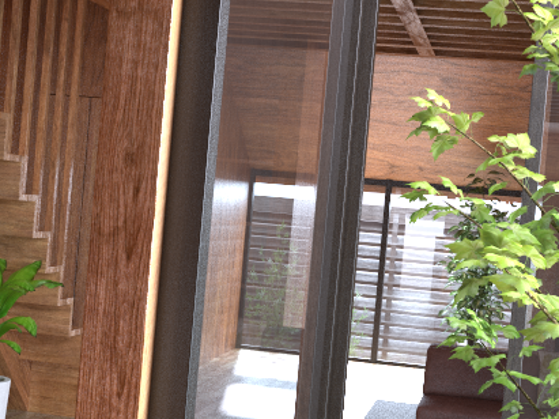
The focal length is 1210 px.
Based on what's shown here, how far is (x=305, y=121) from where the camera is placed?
3132 mm

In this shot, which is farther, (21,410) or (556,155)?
(21,410)

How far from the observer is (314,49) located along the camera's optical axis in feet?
10.4

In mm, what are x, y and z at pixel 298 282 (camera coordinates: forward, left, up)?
(3248, -51, -196)

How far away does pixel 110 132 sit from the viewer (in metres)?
1.83

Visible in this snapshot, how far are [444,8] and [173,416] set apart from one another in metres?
4.25

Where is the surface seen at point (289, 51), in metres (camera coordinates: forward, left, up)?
(2.83, -0.02, 0.37)

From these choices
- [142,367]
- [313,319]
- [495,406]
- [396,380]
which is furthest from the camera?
[396,380]

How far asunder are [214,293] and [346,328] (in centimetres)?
162

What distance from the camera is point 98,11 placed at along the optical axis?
7.52 meters

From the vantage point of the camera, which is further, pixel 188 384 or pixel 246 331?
pixel 246 331

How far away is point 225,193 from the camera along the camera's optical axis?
7.58 ft

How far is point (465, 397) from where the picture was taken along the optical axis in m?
6.65

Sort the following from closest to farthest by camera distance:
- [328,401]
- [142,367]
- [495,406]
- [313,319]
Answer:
[142,367] → [313,319] → [328,401] → [495,406]

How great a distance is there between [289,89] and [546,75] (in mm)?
1210

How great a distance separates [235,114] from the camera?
7.69ft

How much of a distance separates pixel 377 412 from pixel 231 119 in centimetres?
459

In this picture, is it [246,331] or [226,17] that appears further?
[246,331]

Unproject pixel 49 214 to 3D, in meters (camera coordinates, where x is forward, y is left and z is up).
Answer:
(6.02, 1.15, -0.02)

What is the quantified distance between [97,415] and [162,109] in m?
0.48

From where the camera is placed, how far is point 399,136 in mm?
9616

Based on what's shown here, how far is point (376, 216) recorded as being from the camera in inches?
403

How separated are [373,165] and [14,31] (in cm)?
504
